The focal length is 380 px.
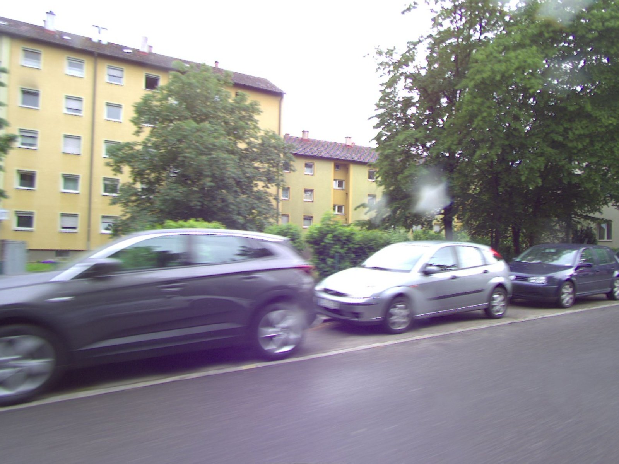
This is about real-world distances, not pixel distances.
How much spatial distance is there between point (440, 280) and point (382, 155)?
46.5 feet

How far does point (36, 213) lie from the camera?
86.4 ft

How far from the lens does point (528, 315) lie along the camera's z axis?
24.5 feet

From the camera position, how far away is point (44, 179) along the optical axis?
2661 cm

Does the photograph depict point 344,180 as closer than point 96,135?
No

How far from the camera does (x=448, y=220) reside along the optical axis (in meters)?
22.1

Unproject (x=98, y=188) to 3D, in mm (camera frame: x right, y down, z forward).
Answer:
(-15708, -3102, 28146)

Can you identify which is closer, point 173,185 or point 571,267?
point 571,267

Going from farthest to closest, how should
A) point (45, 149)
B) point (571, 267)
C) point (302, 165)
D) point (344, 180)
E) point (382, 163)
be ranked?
point (344, 180)
point (302, 165)
point (45, 149)
point (382, 163)
point (571, 267)

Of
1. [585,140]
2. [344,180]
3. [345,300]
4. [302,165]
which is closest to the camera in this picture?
[345,300]

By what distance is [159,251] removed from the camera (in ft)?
17.9

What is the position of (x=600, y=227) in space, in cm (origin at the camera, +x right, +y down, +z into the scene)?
(2333, -35, 3095)

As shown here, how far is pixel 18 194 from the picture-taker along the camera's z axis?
25.9 m

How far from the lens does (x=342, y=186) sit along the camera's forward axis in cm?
4316

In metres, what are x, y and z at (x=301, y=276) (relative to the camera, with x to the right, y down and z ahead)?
(-0.11, 0.55, 4.90)

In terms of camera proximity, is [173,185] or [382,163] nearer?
[173,185]

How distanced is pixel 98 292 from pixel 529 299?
31.5ft

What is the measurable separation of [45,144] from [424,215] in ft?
85.6

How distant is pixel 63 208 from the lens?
2712 centimetres

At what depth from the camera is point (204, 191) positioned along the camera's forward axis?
17563mm

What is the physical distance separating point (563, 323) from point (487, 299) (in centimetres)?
125

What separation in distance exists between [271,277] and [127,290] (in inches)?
63.8

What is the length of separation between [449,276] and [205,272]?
4477mm
